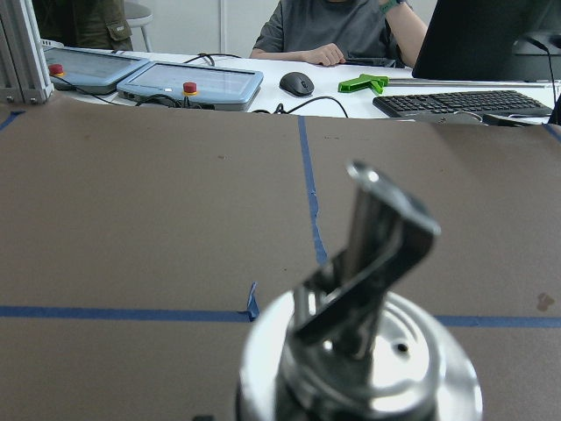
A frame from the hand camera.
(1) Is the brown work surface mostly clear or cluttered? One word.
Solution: Clear
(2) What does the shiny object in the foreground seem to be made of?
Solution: It seems to be made of silvery metal.
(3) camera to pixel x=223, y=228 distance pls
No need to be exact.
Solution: ~39 centimeters
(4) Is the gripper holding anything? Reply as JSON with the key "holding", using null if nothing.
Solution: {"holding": null}
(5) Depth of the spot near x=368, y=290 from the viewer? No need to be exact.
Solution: ~12 centimeters
